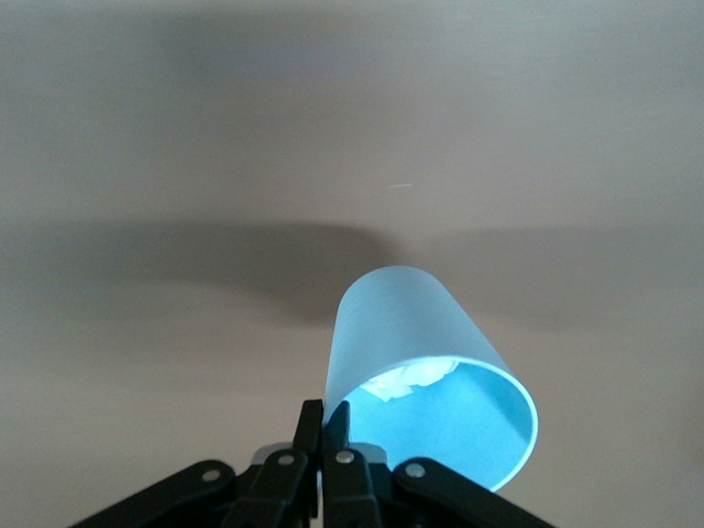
**Question:** distance camera the blue cup at (425, 374)
(in cm)
**Answer:** 22.2 centimeters

**Question:** Let me know the depth of pixel (418, 446). (in cm)
**Answer:** 19.6 centimeters

**Question:** Is the camera closer to pixel (56, 151) than to pixel (611, 388)? Yes or no?
**Answer:** Yes

**Question:** What distance separates pixel (157, 284) from the camera in cm?
**Answer:** 27.8 centimeters

**Question:** Camera-to-pixel (535, 130) range in cm?
**Answer:** 21.5 centimeters

**Question:** What's the camera depth reading for pixel (293, 219) in cm?
**Answer:** 24.8 centimeters

